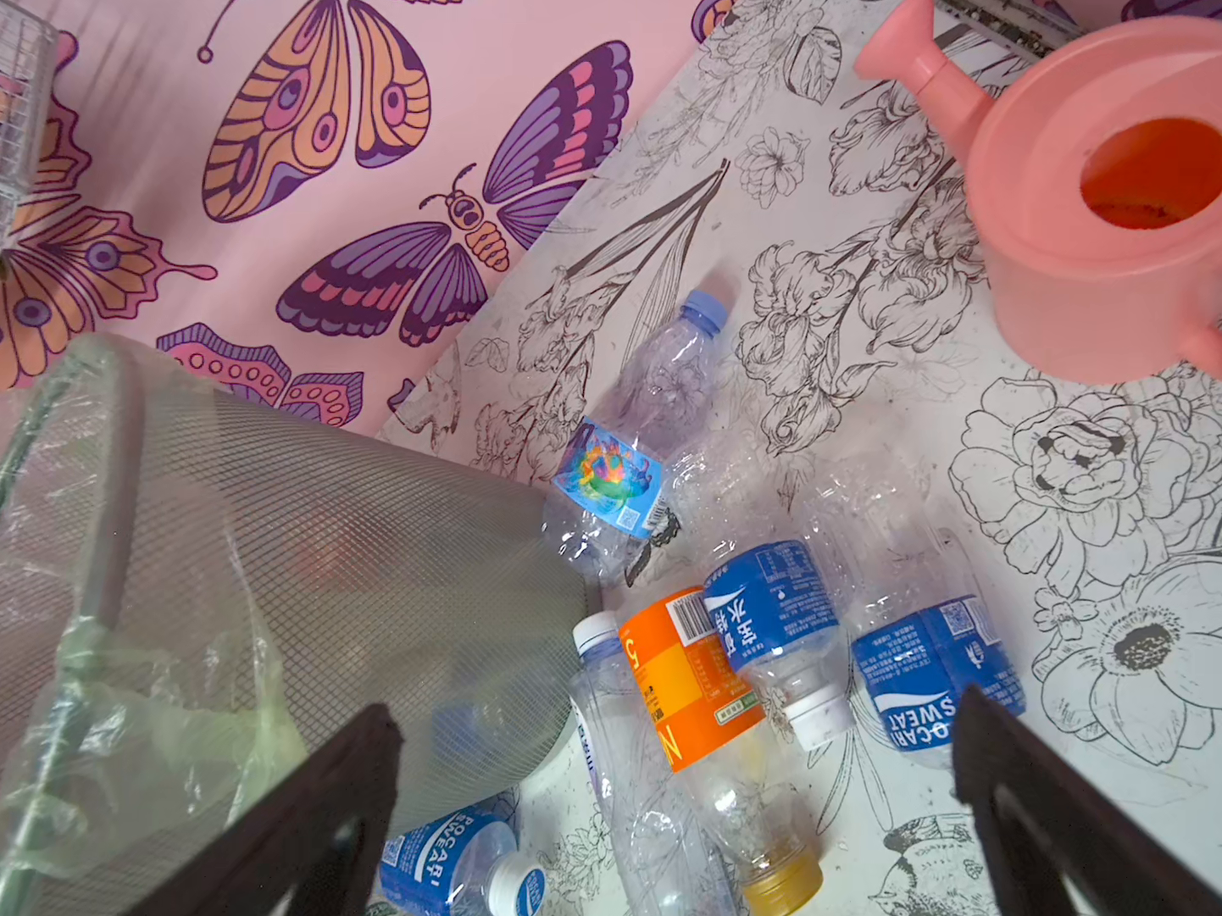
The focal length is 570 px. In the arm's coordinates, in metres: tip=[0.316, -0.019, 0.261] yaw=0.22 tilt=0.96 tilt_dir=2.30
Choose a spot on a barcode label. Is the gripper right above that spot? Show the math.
Barcode label: pixel (686, 611)
Going straight down, the gripper lands at: (936, 674)
Error right in the picture ≈ -0.133 m
Error up in the picture ≈ 0.025 m
Picture right, in the arm's axes = (cos(yaw), sin(yaw)) = (cos(0.22), sin(0.22)) = (0.976, 0.218)
Picture up, in the arm's axes = (-sin(yaw), cos(yaw)) = (-0.218, 0.976)
Move = error right · picture right + error up · picture up = -0.133 · (0.976, 0.218) + 0.025 · (-0.218, 0.976) = (-0.135, -0.005) m
Goal = tip + move = (0.316, -0.019) + (-0.135, -0.005) = (0.181, -0.024) m
Length of the move = √((-0.135)² + (-0.005)²) = 0.135 m
Lined up (within 0.02 m)? 0.135 ≥ 0.02, so no
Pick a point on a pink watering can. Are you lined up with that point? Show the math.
Pink watering can: pixel (1133, 156)
Going straight down, the gripper lands at: (936, 674)
Error right in the picture ≈ 0.099 m
Error up in the picture ≈ 0.167 m
Picture right, in the arm's axes = (cos(yaw), sin(yaw)) = (cos(0.22), sin(0.22)) = (0.976, 0.218)
Picture up, in the arm's axes = (-sin(yaw), cos(yaw)) = (-0.218, 0.976)
Move = error right · picture right + error up · picture up = 0.099 · (0.976, 0.218) + 0.167 · (-0.218, 0.976) = (0.060, 0.185) m
Goal = tip + move = (0.316, -0.019) + (0.060, 0.185) = (0.376, 0.166) m
Length of the move = √(0.060² + 0.185²) = 0.194 m
Lined up (within 0.02 m)? 0.194 ≥ 0.02, so no
